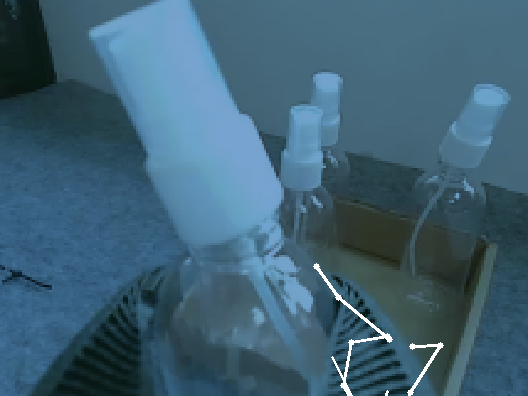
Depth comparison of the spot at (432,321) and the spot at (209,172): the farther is the spot at (432,321).
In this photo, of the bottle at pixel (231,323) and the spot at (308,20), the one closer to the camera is the bottle at pixel (231,323).
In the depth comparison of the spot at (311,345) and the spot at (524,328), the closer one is the spot at (311,345).
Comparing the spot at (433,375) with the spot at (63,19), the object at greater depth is the spot at (63,19).
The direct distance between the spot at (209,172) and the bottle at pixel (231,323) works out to 3.4 centimeters.
